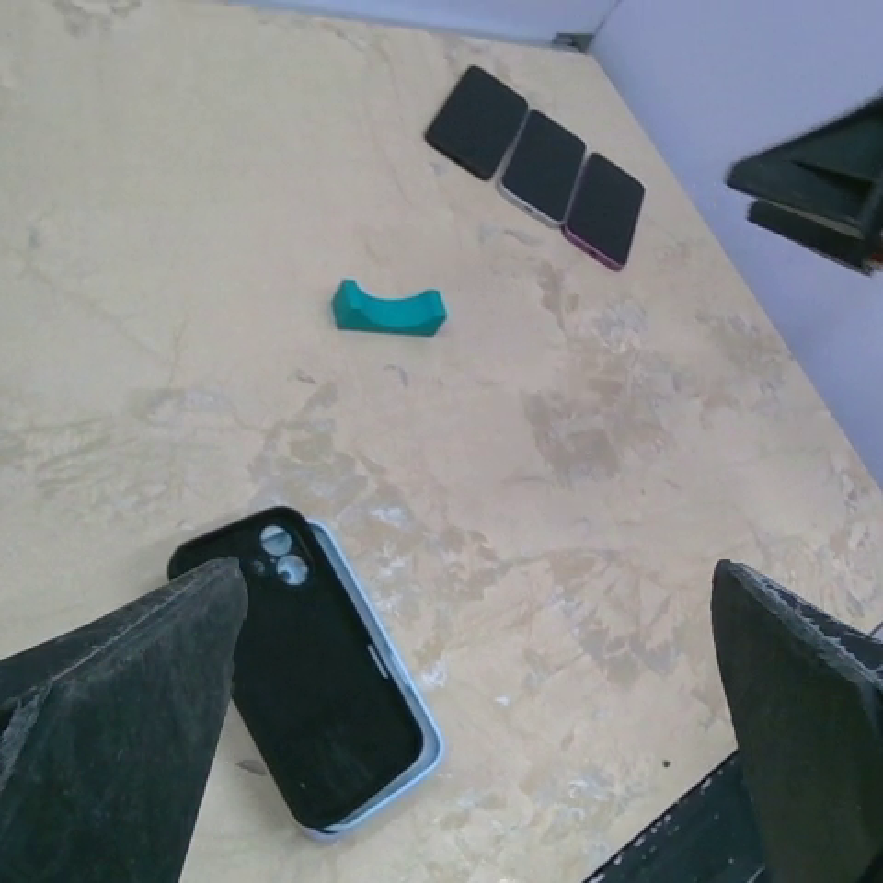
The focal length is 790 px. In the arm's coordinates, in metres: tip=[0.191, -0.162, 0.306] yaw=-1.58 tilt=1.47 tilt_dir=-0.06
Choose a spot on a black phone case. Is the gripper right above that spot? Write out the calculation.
Black phone case: at (321, 703)
Going straight down, the gripper lands at: (191, 827)
Offset right in the image ≈ 0.044 m
Offset up in the image ≈ 0.056 m
Image right, in the arm's axes = (cos(yaw), sin(yaw)) = (cos(-1.58), sin(-1.58)) = (-0.009, -1.000)
Image up, in the arm's axes = (-sin(yaw), cos(yaw)) = (1.000, -0.009)
Move = offset right × image right + offset up × image up = 0.044 × (-0.009, -1.000) + 0.056 × (1.000, -0.009) = (0.056, -0.045) m
Target = tip + move = (0.191, -0.162) + (0.056, -0.045) = (0.247, -0.207) m
Length of the move = √(0.056² + (-0.045)²) = 0.072 m
Lined up (within 0.02 m)? 0.072 ≥ 0.02, so no
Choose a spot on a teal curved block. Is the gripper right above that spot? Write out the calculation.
Teal curved block: at (412, 317)
Going straight down, the gripper lands at: (191, 827)
Offset right in the image ≈ 0.070 m
Offset up in the image ≈ 0.334 m
Image right, in the arm's axes = (cos(yaw), sin(yaw)) = (cos(-1.58), sin(-1.58)) = (-0.009, -1.000)
Image up, in the arm's axes = (-sin(yaw), cos(yaw)) = (1.000, -0.009)
Move = offset right × image right + offset up × image up = 0.070 × (-0.009, -1.000) + 0.334 × (1.000, -0.009) = (0.333, -0.073) m
Target = tip + move = (0.191, -0.162) + (0.333, -0.073) = (0.524, -0.235) m
Length of the move = √(0.333² + (-0.073)²) = 0.341 m
Lined up (within 0.02 m)? 0.341 ≥ 0.02, so no
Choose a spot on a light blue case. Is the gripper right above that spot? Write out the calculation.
Light blue case: at (390, 661)
Going straight down, the gripper lands at: (191, 827)
Offset right in the image ≈ 0.079 m
Offset up in the image ≈ 0.085 m
Image right, in the arm's axes = (cos(yaw), sin(yaw)) = (cos(-1.58), sin(-1.58)) = (-0.009, -1.000)
Image up, in the arm's axes = (-sin(yaw), cos(yaw)) = (1.000, -0.009)
Move = offset right × image right + offset up × image up = 0.079 × (-0.009, -1.000) + 0.085 × (1.000, -0.009) = (0.084, -0.080) m
Target = tip + move = (0.191, -0.162) + (0.084, -0.080) = (0.275, -0.242) m
Length of the move = √(0.084² + (-0.080)²) = 0.116 m
Lined up (within 0.02 m)? 0.116 ≥ 0.02, so no
